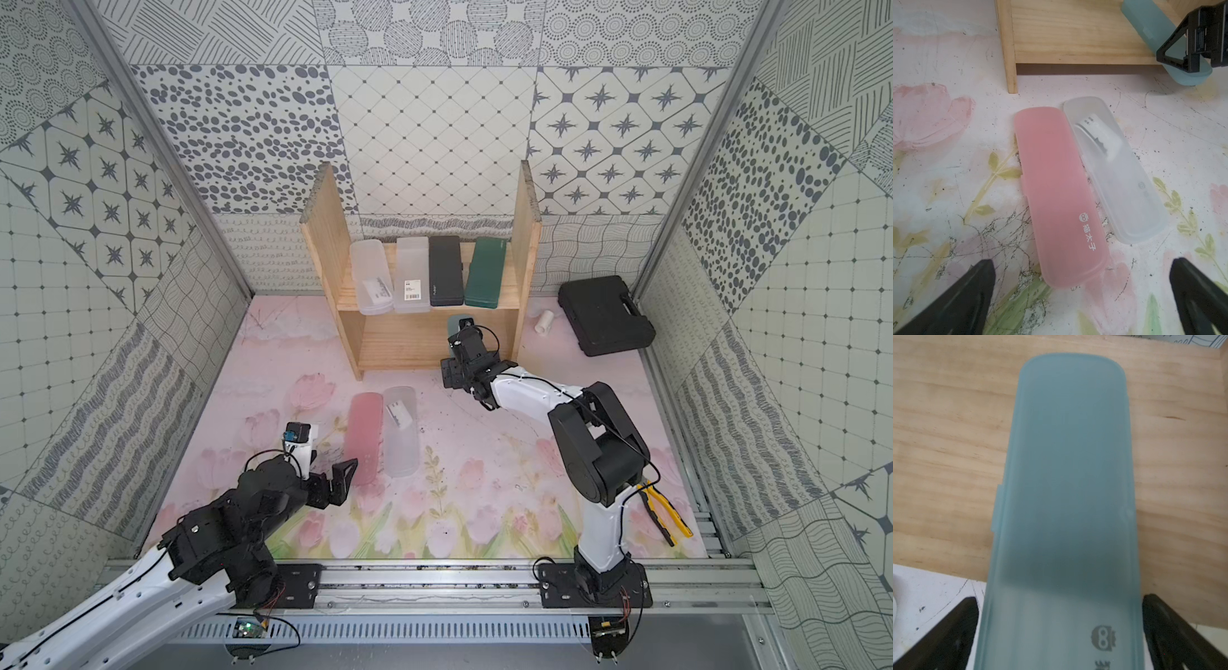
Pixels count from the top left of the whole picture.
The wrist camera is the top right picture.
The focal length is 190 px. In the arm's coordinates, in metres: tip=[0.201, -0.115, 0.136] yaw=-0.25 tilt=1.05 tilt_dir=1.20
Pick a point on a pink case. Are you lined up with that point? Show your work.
Pink case: at (1059, 188)
Spot straight below the gripper: (1060, 279)
Error right in the image ≈ -0.008 m
Error up in the image ≈ 0.087 m
Image right, in the arm's axes = (cos(yaw), sin(yaw)) = (cos(-0.25), sin(-0.25)) = (0.969, -0.247)
Image up, in the arm's axes = (-sin(yaw), cos(yaw)) = (0.247, 0.969)
Move = error right × image right + error up × image up = -0.008 × (0.969, -0.247) + 0.087 × (0.247, 0.969) = (0.014, 0.086) m
Target = tip + move = (0.201, -0.115) + (0.014, 0.086) = (0.215, -0.029) m
Length of the move = √(0.014² + 0.086²) = 0.087 m
Lined up (within 0.02 m)? 0.087 ≥ 0.02, so no
